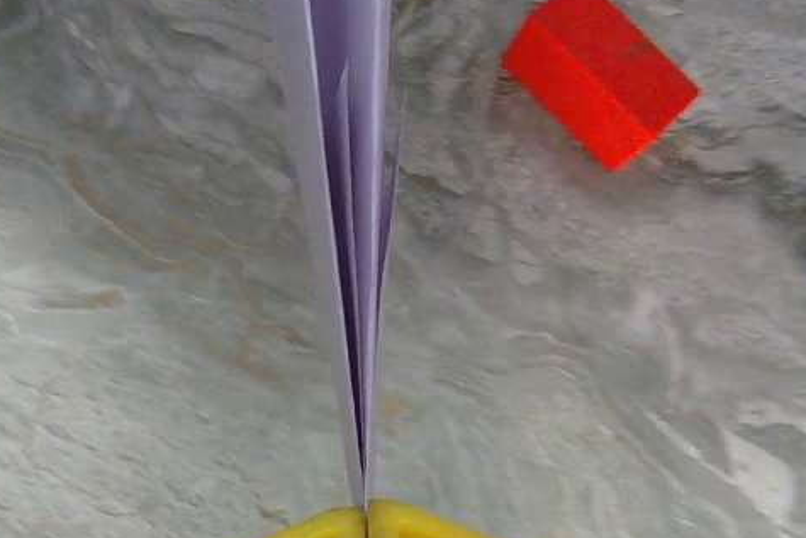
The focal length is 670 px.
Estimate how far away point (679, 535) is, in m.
0.22
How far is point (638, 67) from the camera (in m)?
0.22
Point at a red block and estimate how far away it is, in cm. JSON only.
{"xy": [599, 70], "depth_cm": 22.2}
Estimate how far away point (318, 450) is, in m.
0.21
